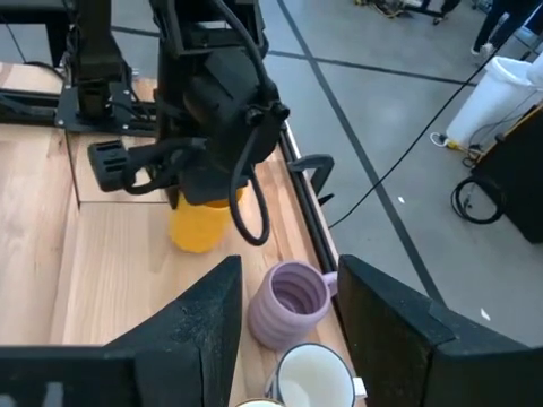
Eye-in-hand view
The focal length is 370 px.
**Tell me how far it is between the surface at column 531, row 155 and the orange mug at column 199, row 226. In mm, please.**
2270

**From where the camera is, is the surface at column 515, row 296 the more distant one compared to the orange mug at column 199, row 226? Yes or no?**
yes

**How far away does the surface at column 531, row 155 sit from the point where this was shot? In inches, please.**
82.4

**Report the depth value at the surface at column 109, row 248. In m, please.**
0.477

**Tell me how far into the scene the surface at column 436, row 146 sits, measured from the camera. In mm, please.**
2630

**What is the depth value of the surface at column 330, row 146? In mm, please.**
2281

